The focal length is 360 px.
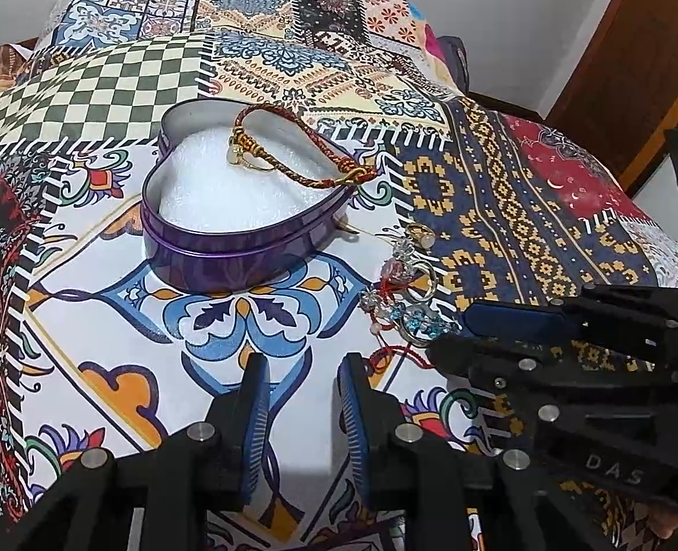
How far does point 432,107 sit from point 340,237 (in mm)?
145

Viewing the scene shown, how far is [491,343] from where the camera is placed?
13.6 centimetres

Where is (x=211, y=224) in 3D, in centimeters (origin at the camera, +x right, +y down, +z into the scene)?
(-5.0, -2.0, 13.4)

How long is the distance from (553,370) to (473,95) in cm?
205.5

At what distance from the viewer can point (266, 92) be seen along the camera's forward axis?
0.682ft

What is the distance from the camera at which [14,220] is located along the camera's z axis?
0.130 m

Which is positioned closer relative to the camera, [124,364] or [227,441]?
[227,441]

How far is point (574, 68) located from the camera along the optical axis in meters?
1.490

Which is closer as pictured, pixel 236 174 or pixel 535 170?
pixel 236 174

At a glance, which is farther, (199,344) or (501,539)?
(199,344)

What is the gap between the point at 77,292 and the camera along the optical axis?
4.55 inches

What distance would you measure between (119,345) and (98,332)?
0.011 meters

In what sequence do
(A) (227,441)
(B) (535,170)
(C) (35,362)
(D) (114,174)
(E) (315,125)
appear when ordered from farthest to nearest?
(B) (535,170), (E) (315,125), (D) (114,174), (C) (35,362), (A) (227,441)

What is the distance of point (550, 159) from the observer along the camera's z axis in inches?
10.89

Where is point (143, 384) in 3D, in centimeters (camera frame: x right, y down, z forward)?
(-6.5, 3.7, 10.4)

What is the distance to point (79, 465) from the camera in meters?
0.056

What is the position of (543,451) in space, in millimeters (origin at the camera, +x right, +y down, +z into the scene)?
(60, 50, 82)

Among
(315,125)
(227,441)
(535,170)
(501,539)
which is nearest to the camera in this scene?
(501,539)

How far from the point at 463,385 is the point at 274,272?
0.323 feet

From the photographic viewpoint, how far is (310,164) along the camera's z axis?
165mm

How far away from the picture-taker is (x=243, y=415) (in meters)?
0.085

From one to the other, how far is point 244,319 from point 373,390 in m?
0.061

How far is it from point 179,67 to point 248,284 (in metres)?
0.173
